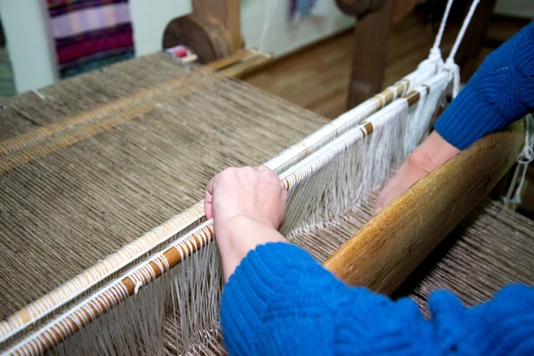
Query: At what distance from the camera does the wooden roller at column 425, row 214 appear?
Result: 110.5 centimeters
